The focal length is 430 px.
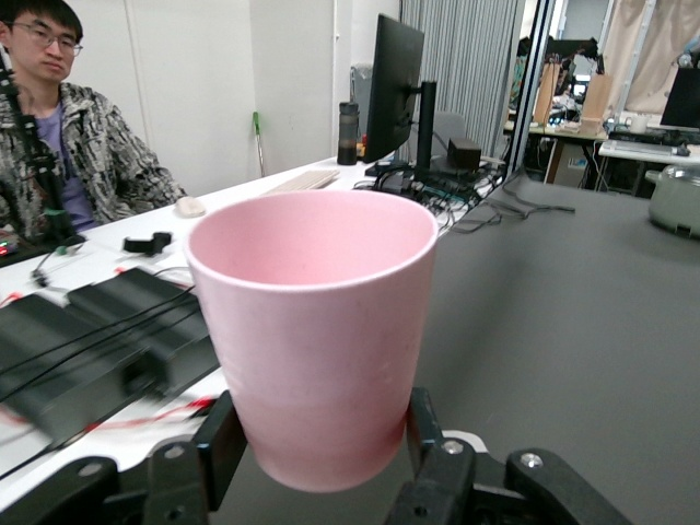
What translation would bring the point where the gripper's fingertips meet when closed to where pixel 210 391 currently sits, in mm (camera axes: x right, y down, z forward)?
(-162, 87, 345)

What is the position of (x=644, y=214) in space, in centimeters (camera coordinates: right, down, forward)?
(82.4, -14.8, 119.0)

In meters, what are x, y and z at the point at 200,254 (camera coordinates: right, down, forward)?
(-0.042, -0.004, 0.115)

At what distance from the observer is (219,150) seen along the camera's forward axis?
8.213ft

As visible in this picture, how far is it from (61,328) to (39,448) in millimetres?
145

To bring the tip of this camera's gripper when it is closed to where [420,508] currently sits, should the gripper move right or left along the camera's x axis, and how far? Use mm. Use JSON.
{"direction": "right", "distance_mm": 24}

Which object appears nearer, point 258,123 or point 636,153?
point 636,153

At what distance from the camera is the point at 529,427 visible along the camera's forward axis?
18.63 inches

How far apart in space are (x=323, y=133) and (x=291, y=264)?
2482 mm

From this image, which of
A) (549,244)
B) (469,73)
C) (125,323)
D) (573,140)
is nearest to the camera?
(125,323)

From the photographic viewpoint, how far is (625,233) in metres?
1.045

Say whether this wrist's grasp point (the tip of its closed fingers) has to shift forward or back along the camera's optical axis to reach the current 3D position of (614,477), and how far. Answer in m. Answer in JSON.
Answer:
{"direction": "forward", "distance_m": 0.254}

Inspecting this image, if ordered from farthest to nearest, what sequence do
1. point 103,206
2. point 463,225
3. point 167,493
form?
point 103,206 → point 463,225 → point 167,493

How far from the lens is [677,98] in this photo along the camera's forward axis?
2326mm

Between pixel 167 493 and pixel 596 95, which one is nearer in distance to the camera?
pixel 167 493

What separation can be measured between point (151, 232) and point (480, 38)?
2.177 m

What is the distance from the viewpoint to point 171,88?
2.156m

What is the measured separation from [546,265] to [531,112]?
0.783m

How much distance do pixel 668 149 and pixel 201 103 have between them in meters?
2.538

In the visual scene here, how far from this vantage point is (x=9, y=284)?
2.372ft

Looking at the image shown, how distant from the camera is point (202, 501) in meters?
0.087

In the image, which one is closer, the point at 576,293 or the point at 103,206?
the point at 576,293

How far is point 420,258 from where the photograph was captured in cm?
10.0

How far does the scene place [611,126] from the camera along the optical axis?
255.1 centimetres

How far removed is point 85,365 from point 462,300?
0.549 m

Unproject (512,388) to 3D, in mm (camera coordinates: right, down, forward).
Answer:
(198, 152, 528)

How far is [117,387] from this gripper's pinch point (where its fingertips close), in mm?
405
